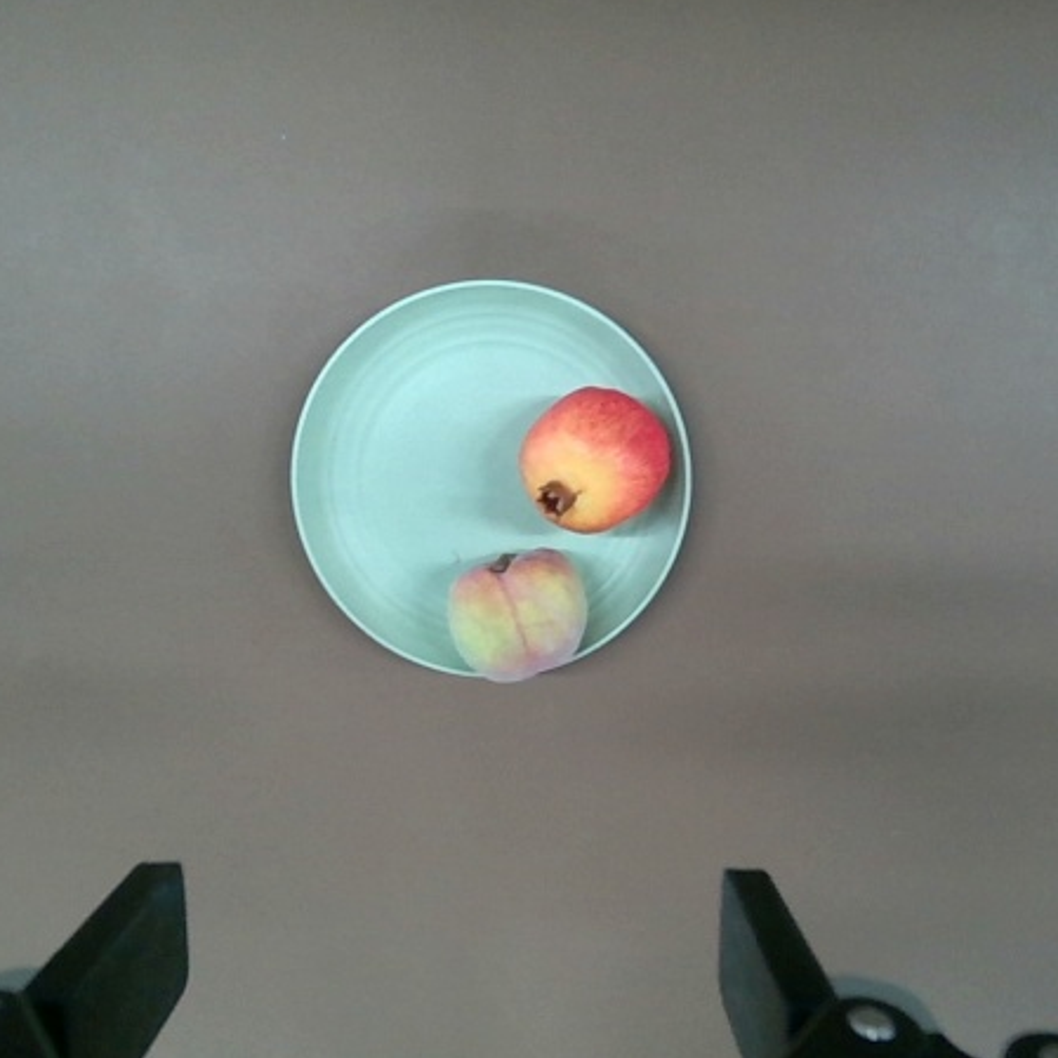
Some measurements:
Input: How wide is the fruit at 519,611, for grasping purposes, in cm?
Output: Close to 7.5 cm.
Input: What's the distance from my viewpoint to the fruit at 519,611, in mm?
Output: Maybe 481 mm.
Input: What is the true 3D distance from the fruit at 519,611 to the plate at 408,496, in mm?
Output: Around 110 mm.
